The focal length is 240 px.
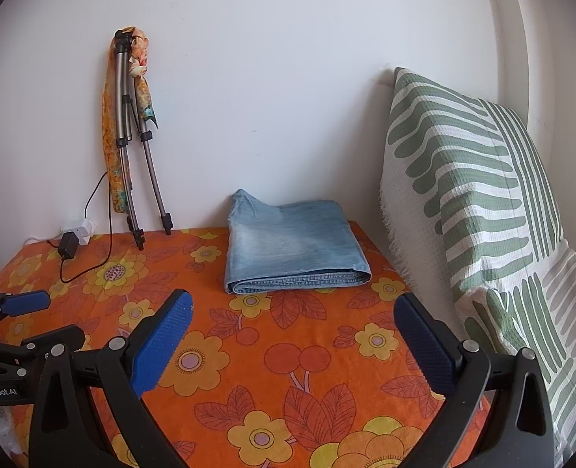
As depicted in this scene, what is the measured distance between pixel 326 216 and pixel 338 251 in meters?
0.12

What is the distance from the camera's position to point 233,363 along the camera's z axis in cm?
27.8

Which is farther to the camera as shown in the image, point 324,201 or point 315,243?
point 324,201

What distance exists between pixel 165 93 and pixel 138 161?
16.4 centimetres

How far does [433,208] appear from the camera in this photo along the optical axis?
1.332 ft

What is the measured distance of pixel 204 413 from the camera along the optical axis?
0.21m

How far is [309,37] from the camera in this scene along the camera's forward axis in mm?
408

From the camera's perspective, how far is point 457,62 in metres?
0.45

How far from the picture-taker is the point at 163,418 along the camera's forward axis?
0.20 meters

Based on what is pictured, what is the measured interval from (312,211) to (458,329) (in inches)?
15.51

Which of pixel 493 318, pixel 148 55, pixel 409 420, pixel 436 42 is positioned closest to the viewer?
pixel 409 420

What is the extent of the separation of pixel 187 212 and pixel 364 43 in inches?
23.22

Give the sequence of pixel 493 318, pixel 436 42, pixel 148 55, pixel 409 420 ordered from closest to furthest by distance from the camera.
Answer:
pixel 409 420
pixel 493 318
pixel 148 55
pixel 436 42

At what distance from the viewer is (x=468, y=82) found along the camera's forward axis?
18.97 inches

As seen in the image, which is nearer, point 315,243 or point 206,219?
point 315,243

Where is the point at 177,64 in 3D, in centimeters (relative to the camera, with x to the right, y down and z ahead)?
(-23.6, -35.4, 39.2)

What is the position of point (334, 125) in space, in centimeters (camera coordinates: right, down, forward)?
(10.5, -24.8, 52.0)

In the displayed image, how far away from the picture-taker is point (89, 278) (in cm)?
38.4

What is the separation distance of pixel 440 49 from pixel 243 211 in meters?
0.69

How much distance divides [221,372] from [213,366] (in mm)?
15

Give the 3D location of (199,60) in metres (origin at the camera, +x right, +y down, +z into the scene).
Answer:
(-0.188, -0.360, 0.399)

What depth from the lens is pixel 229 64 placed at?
0.42 m

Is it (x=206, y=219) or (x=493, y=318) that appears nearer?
(x=493, y=318)
